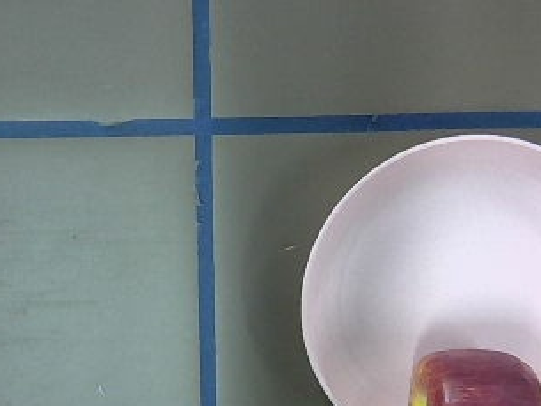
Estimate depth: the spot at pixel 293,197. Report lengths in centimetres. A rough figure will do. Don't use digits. Forty-nine centimetres.
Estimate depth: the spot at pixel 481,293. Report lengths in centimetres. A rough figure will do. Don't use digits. Fifty centimetres.
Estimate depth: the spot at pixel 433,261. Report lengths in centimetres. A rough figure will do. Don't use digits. Forty-nine centimetres.
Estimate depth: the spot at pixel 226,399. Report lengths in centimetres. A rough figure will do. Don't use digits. Fifty centimetres.
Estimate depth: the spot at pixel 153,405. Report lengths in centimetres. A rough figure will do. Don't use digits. Fifty centimetres.
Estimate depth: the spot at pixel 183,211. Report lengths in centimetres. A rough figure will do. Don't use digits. Forty-nine centimetres.
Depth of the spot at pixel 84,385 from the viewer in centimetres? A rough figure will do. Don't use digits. Fifty centimetres.
